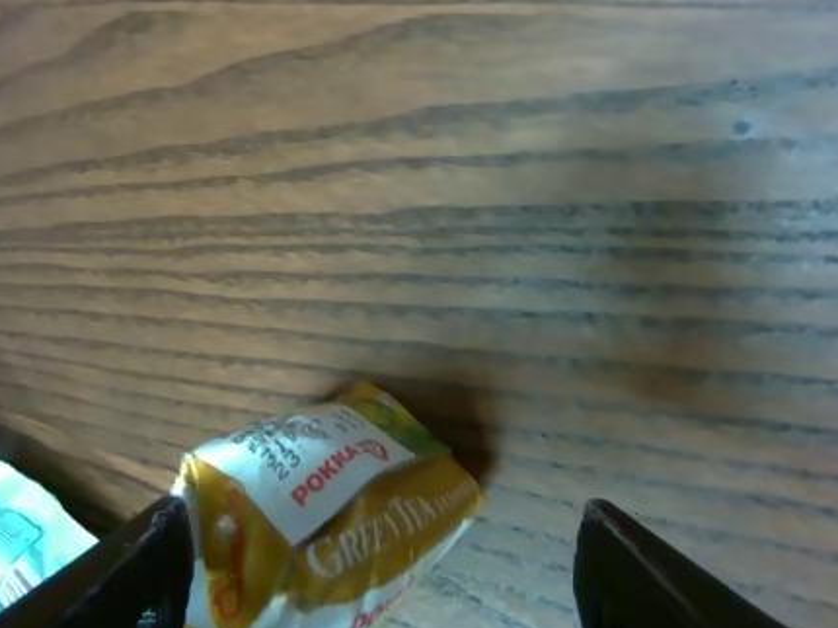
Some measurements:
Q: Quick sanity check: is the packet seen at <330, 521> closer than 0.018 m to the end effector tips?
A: yes
